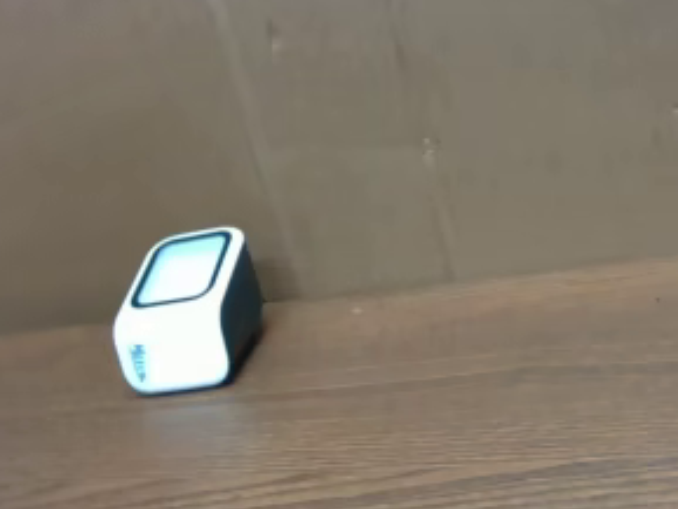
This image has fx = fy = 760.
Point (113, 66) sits 69 cm from the camera.
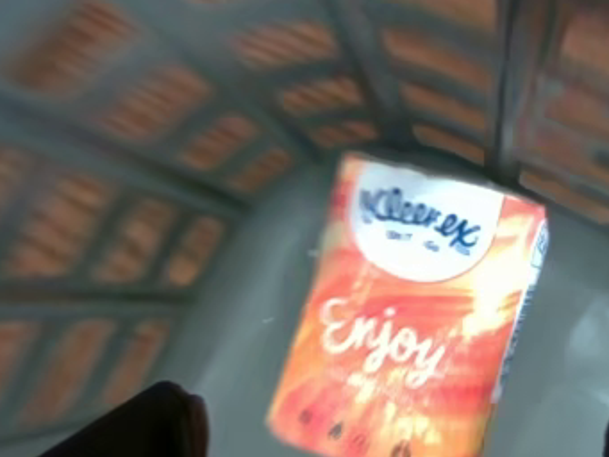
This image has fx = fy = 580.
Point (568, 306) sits 15 cm from the camera.
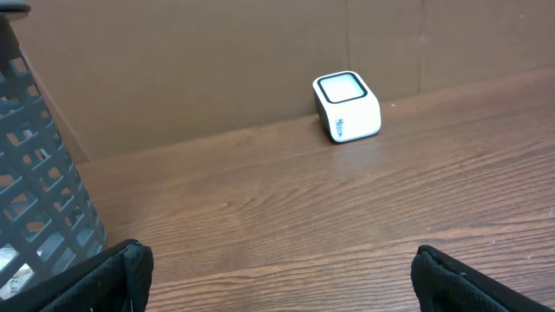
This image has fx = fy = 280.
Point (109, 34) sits 55 cm from the camera.
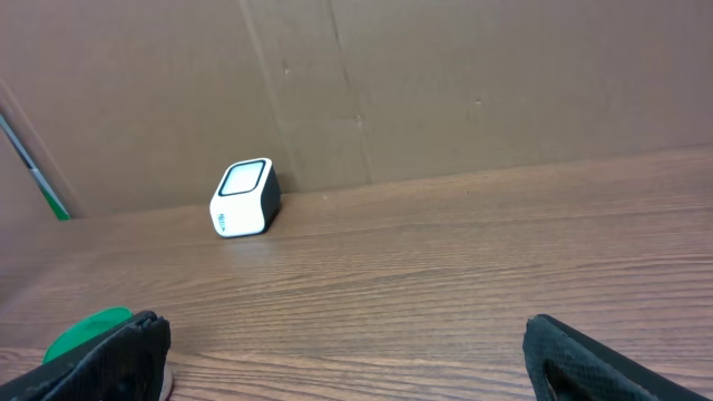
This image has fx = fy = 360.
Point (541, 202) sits 48 cm from the camera.
